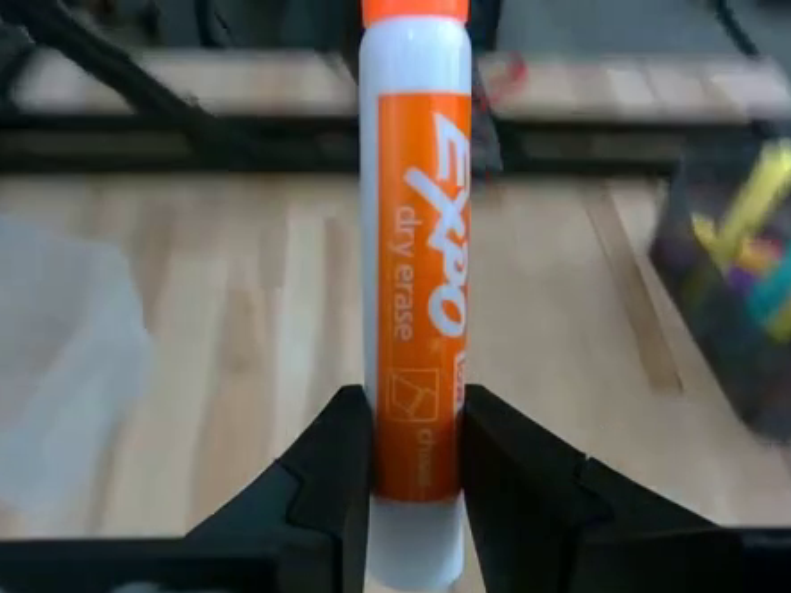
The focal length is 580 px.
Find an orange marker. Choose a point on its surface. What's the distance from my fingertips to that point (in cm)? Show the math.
Where the fingertips would meet: at (424, 415), depth ≈ 10.9 cm
Orange marker: at (416, 268), depth ≈ 8.9 cm
Ahead = object depth - fingertip depth = 8.9 - 10.9 = -2.0 cm
Right of the fingertips ≈ -0.3 cm
Down from the fingertips ≈ -2.6 cm
Straight-line distance = sqrt(ahead^2 + right^2 + down^2) = sqrt((-2.0)^2 + (-0.3)^2 + (-2.6)^2) = 3.3 cm
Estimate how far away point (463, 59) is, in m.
0.090
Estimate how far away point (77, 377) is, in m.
0.297
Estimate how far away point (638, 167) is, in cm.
48.7
